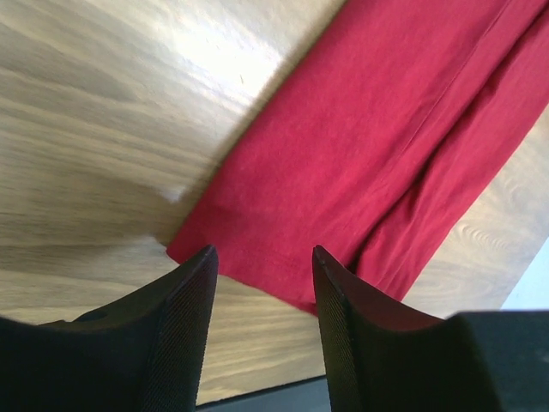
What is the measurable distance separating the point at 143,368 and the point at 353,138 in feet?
0.56

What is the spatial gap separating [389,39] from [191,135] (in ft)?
0.40

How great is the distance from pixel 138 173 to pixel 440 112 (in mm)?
205

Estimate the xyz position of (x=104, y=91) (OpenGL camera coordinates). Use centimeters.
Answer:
(-6.1, 4.2, -11.7)

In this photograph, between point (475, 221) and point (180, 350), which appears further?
point (475, 221)

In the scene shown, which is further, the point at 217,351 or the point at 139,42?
the point at 217,351

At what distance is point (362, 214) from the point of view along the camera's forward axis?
0.786 ft

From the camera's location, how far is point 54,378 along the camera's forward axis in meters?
0.05

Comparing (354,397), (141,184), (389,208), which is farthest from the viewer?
(389,208)

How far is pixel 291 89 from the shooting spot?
160mm

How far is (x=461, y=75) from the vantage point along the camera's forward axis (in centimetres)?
23.4

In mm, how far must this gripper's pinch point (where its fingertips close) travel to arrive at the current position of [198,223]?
37

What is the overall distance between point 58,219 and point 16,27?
6.4 centimetres

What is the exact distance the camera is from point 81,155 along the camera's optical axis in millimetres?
122

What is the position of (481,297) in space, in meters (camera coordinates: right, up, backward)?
(0.352, -0.150, -0.572)

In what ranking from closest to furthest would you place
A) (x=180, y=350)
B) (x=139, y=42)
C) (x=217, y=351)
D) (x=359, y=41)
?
(x=180, y=350) → (x=139, y=42) → (x=359, y=41) → (x=217, y=351)

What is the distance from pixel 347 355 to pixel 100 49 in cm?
12.0

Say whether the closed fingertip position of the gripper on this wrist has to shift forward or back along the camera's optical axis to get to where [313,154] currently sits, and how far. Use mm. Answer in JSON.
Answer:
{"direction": "forward", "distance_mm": 38}

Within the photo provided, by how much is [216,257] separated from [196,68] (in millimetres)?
78

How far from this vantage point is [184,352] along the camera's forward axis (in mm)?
97

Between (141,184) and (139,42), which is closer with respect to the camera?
(139,42)

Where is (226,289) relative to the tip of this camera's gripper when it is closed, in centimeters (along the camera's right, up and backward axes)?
(-2.4, -2.8, -4.9)

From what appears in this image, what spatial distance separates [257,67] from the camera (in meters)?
0.15

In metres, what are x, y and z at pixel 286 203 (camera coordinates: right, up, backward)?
(0.006, 0.004, -0.193)

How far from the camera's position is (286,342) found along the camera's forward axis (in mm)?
263

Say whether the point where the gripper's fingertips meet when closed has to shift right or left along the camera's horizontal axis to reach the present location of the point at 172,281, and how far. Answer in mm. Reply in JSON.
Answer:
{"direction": "left", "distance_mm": 25}

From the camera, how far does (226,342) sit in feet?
0.72
